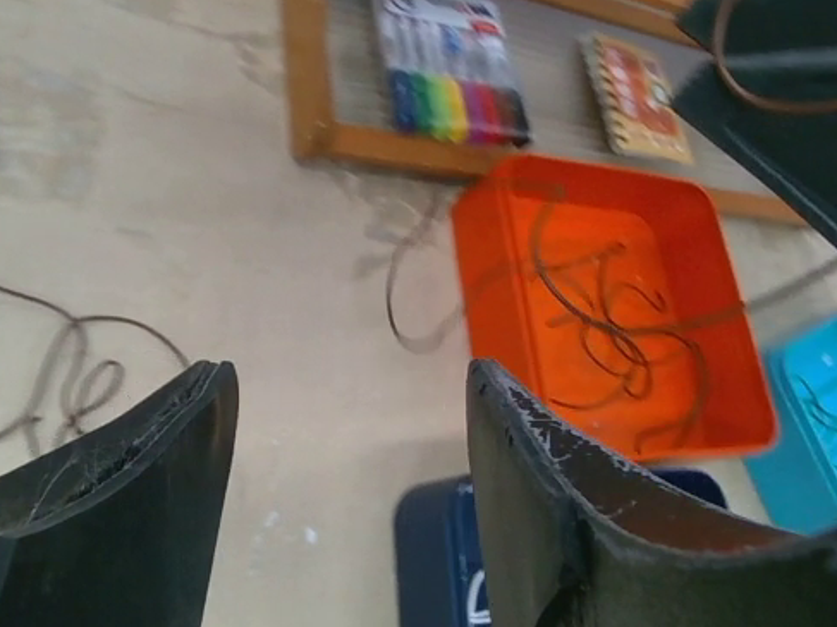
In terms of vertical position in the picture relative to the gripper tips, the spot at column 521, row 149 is further up.
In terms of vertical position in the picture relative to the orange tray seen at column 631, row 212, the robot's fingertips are further down.
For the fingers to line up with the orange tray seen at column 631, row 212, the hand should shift 0.19 m right.
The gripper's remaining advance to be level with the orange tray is 0.31 m.
